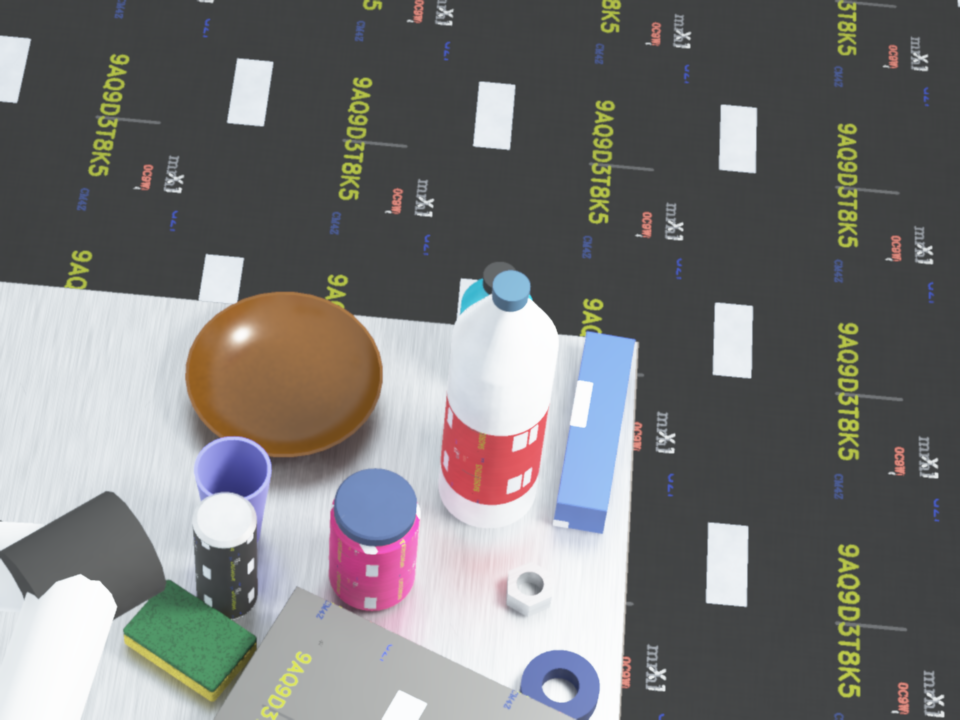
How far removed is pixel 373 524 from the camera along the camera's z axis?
2.25 m

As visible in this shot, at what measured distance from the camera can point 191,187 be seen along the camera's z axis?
367.4 cm

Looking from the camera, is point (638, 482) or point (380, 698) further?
point (638, 482)

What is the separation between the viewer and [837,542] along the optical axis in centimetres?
342.5

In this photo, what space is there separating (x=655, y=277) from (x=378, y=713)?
1492 millimetres

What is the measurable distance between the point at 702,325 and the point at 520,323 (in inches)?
56.63

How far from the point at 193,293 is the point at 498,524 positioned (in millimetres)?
1265

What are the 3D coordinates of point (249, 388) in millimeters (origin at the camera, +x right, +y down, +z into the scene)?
(-210, 26, 2463)

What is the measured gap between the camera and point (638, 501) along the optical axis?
3441 millimetres

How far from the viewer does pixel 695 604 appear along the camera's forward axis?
3.36m

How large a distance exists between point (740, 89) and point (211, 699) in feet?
5.85

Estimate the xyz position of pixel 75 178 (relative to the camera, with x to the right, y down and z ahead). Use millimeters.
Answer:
(-549, -246, 3671)

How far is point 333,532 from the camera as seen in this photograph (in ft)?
7.46

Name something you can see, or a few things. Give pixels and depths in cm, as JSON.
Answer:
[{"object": "bowl", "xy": [284, 373], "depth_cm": 247.5}, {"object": "box", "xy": [594, 433], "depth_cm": 241.5}]

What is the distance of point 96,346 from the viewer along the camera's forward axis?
2.48m

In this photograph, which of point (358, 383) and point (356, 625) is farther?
point (358, 383)

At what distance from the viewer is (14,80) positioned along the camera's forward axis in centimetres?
375.8
